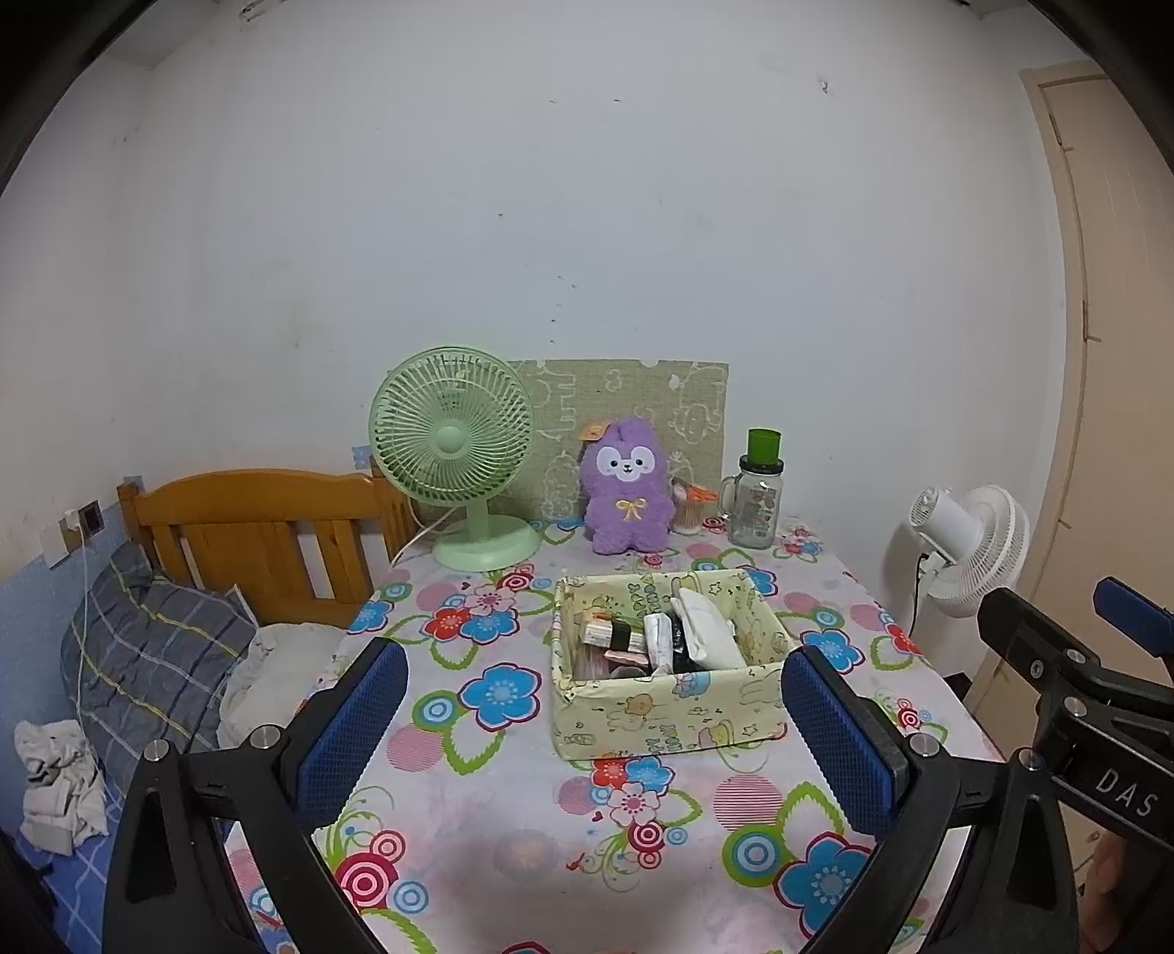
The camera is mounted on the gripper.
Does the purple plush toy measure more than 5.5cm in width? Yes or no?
Yes.

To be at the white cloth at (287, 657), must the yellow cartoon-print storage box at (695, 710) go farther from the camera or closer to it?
farther

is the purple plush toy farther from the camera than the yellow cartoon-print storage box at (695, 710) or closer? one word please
farther

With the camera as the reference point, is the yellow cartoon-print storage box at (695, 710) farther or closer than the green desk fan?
closer

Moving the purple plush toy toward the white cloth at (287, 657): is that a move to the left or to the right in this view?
left

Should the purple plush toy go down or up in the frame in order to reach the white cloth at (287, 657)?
down

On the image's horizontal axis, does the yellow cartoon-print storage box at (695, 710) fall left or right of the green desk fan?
right

